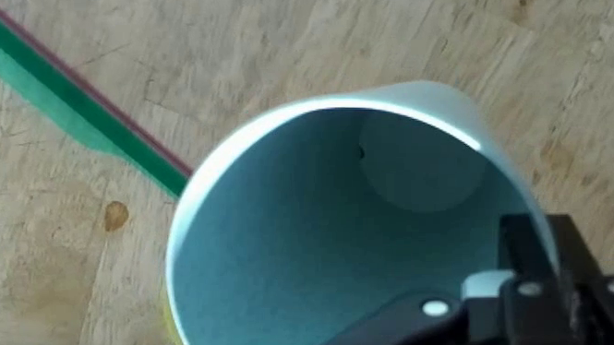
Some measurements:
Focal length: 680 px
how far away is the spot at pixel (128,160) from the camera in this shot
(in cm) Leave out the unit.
36.1
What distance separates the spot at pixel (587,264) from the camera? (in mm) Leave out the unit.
134
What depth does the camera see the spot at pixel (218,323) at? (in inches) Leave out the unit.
6.9
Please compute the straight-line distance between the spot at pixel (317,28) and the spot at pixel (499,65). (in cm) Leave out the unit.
8.8
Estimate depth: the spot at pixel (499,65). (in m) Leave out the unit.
0.308
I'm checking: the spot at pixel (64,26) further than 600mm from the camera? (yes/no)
no
